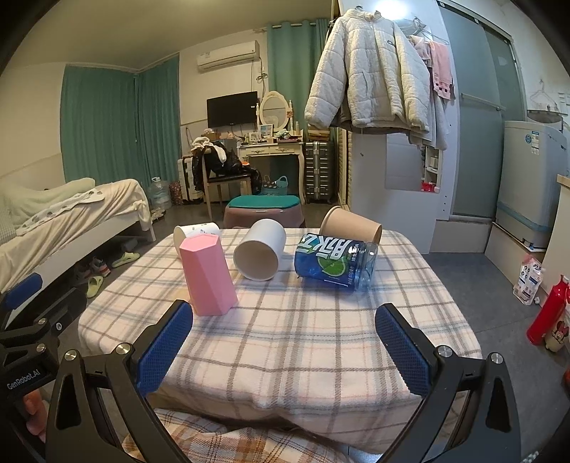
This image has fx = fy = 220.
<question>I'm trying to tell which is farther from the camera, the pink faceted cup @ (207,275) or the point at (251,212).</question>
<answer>The point at (251,212).</answer>
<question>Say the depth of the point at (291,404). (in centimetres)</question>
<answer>Approximately 15.5 cm.</answer>
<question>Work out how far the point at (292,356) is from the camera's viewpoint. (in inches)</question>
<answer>Approximately 8.0 in.</answer>
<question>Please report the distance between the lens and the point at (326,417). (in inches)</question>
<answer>Approximately 6.0 in.</answer>
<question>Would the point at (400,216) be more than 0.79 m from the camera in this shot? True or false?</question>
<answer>True.</answer>
